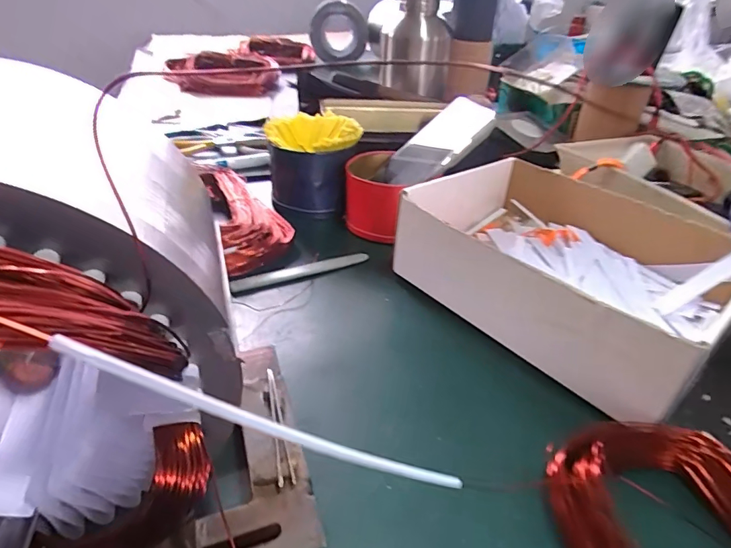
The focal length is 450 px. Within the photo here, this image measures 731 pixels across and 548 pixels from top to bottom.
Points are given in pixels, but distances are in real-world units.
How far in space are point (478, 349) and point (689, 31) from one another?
128.2 cm

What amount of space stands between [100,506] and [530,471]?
8.71 inches

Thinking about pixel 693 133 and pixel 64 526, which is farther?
pixel 693 133

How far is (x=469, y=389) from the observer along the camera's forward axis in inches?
12.88

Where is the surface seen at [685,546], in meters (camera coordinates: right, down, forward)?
(0.163, 0.138, 0.219)

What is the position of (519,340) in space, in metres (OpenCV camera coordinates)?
(0.116, 0.049, 0.329)

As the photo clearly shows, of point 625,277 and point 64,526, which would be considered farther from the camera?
point 625,277

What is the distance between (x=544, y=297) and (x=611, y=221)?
0.602ft

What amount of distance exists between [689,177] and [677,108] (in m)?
0.216

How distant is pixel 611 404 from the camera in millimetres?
284

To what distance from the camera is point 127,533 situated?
0.157 metres

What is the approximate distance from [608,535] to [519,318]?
14.5 centimetres

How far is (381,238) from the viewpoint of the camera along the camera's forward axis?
0.474m

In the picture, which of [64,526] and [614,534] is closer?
[64,526]

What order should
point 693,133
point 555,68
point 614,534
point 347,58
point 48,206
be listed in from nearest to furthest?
1. point 48,206
2. point 614,534
3. point 693,133
4. point 555,68
5. point 347,58

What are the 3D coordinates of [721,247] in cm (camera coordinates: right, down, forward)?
(29.5, -2.2, 35.5)

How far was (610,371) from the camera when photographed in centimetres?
27.7

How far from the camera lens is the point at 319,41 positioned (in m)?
1.314

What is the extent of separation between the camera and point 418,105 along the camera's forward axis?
70.1cm

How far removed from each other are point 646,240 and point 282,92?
33.50 inches

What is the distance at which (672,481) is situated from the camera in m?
0.244

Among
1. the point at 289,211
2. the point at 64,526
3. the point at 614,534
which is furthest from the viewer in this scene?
the point at 289,211

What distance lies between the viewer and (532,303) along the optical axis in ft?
0.999
